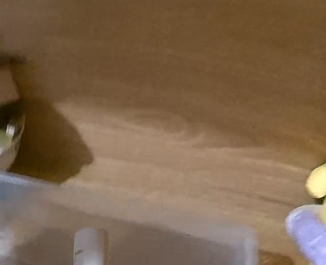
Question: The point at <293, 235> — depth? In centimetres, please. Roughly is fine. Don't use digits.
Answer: Twenty-two centimetres

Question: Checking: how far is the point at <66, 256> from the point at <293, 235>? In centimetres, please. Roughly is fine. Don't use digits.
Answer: Seventeen centimetres

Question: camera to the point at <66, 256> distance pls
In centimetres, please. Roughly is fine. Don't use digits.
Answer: Twenty-one centimetres

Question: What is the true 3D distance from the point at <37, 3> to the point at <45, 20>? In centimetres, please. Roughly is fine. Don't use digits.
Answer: Two centimetres

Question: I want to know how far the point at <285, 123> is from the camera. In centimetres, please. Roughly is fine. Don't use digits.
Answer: Twenty-eight centimetres

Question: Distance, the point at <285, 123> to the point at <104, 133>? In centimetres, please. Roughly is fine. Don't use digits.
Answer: Eighteen centimetres

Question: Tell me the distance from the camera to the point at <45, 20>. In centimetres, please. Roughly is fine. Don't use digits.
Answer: Twenty-six centimetres

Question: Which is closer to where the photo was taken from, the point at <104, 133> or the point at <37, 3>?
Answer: The point at <37, 3>

